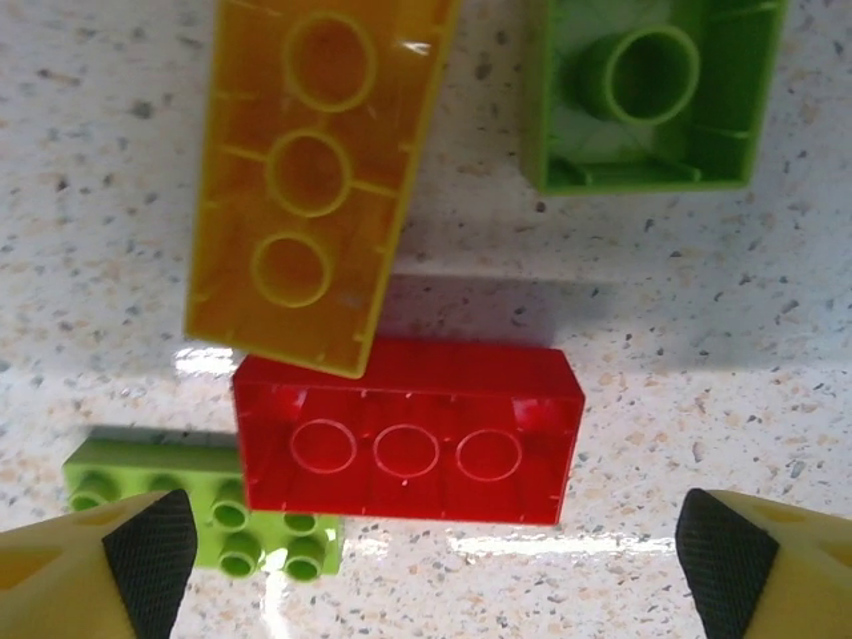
Q1. Which side edge of the image does the small green brick @ x=652, y=93 manage to be nearer to than the red brick @ x=406, y=446, right or left?
A: right
B: left
A1. A

Q2. With only leftward moves allowed in the camera's view, which of the small green brick @ x=652, y=93 or the red brick @ x=406, y=446 should be moved to close the gap between them?
A: the red brick
B: the small green brick
A2. B

Q3. If a loop walks image rows from top to bottom, which of the red brick @ x=406, y=446 or the yellow brick @ x=313, y=175 does it hit first?
A: the red brick
B: the yellow brick
A3. B

